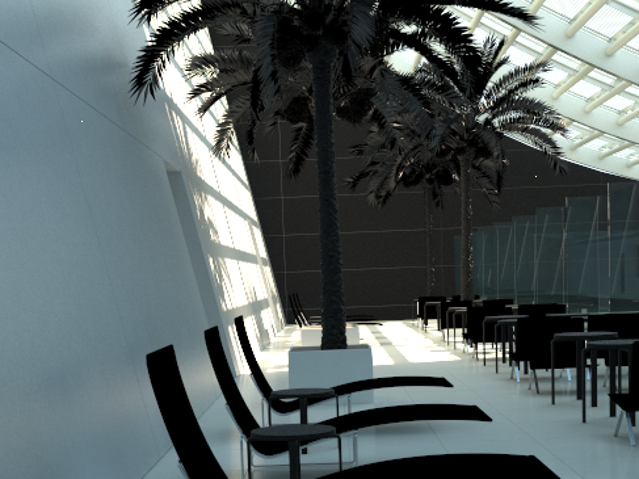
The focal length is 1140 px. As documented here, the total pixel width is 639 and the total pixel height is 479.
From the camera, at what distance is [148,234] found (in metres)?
12.7

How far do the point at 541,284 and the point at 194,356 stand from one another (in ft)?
33.1

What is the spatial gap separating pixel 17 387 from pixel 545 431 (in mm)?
5807

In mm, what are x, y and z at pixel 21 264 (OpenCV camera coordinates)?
(-1819, 155, 7029)

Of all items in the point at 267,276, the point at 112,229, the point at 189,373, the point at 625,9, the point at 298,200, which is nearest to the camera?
the point at 112,229

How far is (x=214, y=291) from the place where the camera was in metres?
18.0

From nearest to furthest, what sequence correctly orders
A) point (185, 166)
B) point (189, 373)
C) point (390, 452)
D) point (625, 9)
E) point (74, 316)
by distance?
point (74, 316), point (390, 452), point (189, 373), point (185, 166), point (625, 9)

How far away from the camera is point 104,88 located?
40.9 ft

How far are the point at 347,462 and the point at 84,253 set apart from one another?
8.63 feet

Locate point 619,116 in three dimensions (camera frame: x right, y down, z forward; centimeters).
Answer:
(816, -327, 3216)

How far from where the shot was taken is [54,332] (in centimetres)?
732

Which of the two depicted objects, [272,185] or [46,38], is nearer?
[46,38]

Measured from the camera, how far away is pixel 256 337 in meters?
23.9

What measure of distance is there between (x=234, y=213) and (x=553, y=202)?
14.9 meters

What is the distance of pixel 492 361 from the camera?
1911cm

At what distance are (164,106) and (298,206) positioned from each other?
67.8 ft

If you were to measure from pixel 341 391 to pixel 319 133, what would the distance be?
420 cm

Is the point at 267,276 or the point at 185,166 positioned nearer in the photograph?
the point at 185,166

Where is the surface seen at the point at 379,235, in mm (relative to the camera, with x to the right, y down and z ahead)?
(2009, -91, 38698)

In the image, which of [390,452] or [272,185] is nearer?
[390,452]

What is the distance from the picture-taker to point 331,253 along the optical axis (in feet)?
46.0

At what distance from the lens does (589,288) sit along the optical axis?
19.1 m

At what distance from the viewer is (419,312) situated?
32.3 meters
